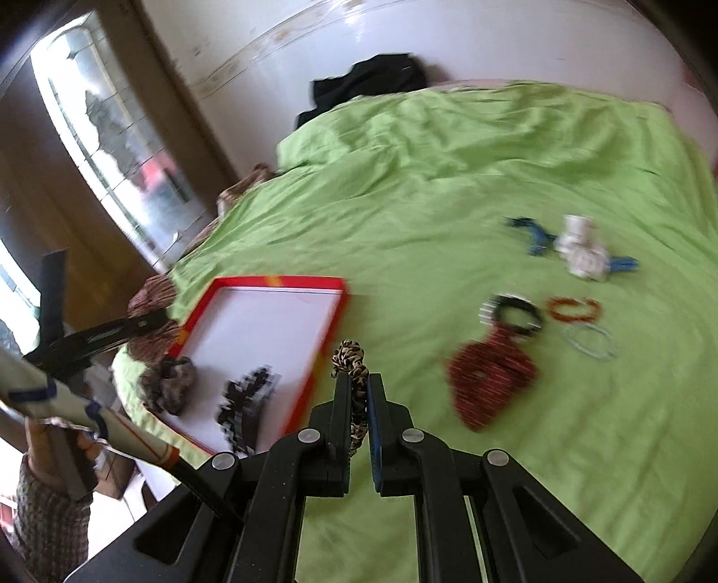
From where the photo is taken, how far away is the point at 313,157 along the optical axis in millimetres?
647

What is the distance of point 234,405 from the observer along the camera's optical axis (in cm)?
26.3

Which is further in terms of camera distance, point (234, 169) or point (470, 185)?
point (234, 169)

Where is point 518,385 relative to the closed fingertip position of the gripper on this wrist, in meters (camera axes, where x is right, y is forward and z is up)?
(0.147, 0.082, -0.032)

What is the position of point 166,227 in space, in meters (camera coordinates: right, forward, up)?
(-0.787, 0.919, 0.342)

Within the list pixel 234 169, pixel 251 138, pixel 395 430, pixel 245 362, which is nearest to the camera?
pixel 395 430

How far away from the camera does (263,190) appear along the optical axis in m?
0.657

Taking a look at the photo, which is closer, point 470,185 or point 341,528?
point 341,528

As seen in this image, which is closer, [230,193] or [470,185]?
[470,185]

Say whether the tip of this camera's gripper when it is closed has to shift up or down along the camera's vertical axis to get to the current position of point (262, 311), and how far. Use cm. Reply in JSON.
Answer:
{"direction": "up", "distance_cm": 3.3}

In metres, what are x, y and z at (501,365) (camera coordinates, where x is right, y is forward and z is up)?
(0.131, 0.218, -0.050)

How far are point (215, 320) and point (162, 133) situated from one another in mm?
1006

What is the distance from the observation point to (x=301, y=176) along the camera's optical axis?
0.624 m

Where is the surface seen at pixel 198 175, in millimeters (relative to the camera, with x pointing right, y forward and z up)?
(-695, 975, 595)

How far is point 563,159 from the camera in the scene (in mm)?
336

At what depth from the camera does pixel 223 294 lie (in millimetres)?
452

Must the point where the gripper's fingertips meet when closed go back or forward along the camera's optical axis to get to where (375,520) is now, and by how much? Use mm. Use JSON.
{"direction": "forward", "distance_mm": 57}

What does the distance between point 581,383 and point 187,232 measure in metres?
1.320

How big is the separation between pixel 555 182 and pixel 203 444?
68.8 centimetres

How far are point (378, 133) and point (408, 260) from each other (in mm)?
359

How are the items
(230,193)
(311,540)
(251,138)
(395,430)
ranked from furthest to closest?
(251,138) → (230,193) → (311,540) → (395,430)

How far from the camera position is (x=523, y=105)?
341 mm

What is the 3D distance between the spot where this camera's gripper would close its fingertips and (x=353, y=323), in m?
0.215

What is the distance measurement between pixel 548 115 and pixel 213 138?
1277 mm

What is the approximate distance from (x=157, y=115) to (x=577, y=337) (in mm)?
1438

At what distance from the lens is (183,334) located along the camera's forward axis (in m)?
0.395

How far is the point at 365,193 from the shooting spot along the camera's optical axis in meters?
0.544
